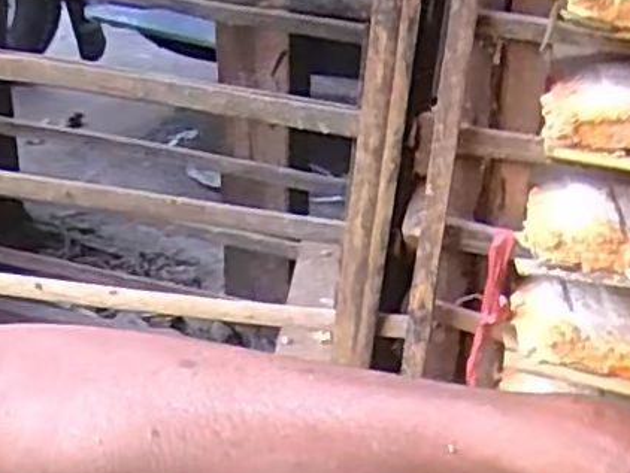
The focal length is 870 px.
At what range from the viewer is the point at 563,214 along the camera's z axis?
0.638 m

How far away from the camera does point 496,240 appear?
69.5 centimetres

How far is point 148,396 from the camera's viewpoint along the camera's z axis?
0.292 meters

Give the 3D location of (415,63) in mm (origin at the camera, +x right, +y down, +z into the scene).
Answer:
(76, -131, 669)

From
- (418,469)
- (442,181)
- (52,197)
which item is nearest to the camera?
(418,469)

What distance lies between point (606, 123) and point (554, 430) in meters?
0.367

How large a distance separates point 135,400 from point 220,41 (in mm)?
1163

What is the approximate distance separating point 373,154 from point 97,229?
86.1 centimetres

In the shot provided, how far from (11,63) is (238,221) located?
240 mm

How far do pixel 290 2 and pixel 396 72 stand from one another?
0.101m

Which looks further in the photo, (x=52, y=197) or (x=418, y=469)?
(x=52, y=197)

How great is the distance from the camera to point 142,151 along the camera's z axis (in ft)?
3.676

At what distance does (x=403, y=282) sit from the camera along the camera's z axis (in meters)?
0.722

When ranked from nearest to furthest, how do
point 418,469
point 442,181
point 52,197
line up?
point 418,469, point 442,181, point 52,197

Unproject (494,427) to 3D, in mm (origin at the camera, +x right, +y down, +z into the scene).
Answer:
(52, 56, 252)

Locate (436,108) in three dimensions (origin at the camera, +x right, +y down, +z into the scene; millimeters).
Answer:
(92, -97, 670)

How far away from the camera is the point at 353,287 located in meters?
0.758

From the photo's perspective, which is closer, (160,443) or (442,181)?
(160,443)

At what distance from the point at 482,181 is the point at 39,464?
0.482 metres

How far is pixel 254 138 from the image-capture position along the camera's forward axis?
117.4 centimetres

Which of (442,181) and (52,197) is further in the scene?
(52,197)

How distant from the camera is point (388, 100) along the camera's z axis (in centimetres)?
68.5

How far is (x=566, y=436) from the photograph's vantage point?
0.242m
